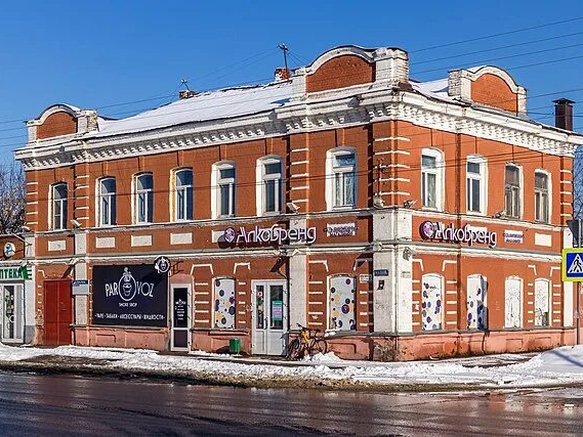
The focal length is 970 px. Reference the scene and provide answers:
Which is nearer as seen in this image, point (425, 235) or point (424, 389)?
point (424, 389)

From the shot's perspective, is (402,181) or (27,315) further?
(27,315)

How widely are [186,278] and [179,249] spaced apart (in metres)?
1.11

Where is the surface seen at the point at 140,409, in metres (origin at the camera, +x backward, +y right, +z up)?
(-17.46, -2.70, -3.43)

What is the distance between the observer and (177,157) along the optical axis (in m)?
34.6

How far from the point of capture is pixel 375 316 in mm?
28560

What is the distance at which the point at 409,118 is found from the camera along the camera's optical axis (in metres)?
28.8

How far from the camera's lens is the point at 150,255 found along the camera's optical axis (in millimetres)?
35385

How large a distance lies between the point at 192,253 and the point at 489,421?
765 inches

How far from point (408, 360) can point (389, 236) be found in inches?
143

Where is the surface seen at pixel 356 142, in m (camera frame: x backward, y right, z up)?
(-29.41, 1.95, 2.29)

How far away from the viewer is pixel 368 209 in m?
28.9

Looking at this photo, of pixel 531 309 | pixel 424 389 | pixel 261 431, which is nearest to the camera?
pixel 261 431

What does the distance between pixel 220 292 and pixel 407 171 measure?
8220mm

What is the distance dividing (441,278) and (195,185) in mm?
9428

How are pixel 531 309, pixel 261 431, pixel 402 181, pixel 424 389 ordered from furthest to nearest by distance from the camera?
pixel 531 309 → pixel 402 181 → pixel 424 389 → pixel 261 431

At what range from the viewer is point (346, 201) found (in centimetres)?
2980

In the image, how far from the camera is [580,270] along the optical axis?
24.5 metres

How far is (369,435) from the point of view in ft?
45.7

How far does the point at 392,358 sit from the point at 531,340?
757cm

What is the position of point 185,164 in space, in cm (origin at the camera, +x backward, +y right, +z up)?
(-3437, -372, 192)

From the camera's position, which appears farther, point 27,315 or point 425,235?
point 27,315

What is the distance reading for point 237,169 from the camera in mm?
32828
